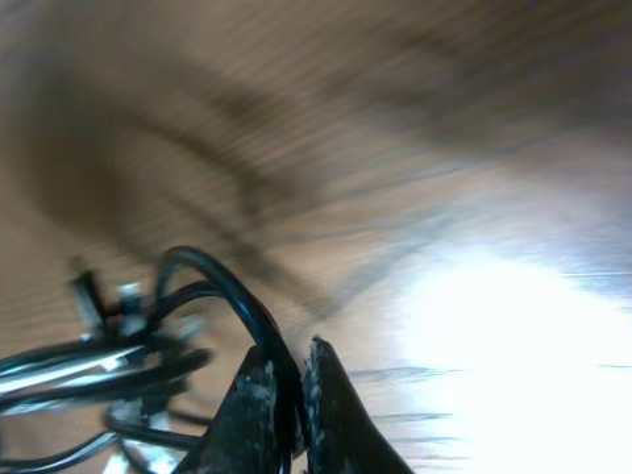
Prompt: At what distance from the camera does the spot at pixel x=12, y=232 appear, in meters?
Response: 0.299 meters

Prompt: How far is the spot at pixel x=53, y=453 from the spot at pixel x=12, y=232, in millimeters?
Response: 207 millimeters

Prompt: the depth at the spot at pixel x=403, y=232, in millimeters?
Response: 166 millimeters

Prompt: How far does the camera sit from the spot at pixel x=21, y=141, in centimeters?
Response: 26.5 centimeters

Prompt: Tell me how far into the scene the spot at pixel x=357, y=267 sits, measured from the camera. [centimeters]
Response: 17.9 centimeters

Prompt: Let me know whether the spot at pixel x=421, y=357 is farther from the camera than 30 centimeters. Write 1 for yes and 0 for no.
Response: 0

